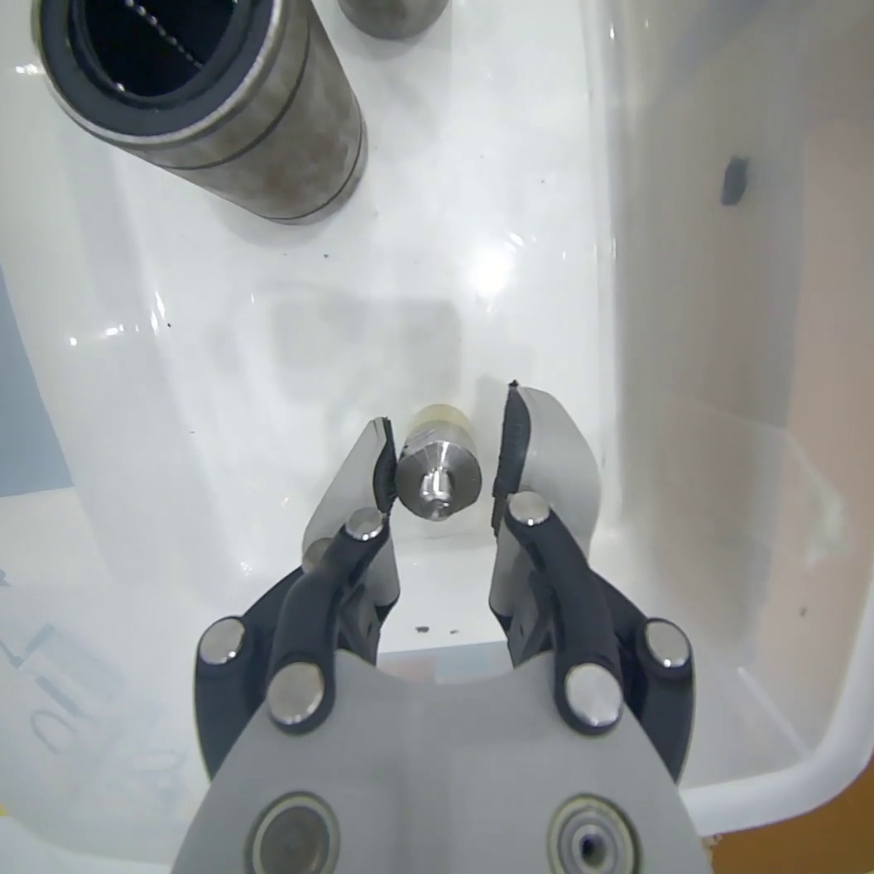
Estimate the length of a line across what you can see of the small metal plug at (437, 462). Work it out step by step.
Real size ≈ 2.2 cm
Endpoints: (398, 462), (477, 462)
Size in the image = 477 - 398 = 79 px
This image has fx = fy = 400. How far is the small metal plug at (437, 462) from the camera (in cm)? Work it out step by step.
Distance = focal length · real size / size in the image = 400 · 2.2 / 79 = 11.1 cm
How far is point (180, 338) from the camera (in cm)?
14.3
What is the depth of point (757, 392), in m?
0.086
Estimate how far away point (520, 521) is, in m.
0.088
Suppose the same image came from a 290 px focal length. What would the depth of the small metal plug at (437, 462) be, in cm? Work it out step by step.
Distance = focal length · real size / size in the image = 290 · 2.2 / 79 = 8.1 cm
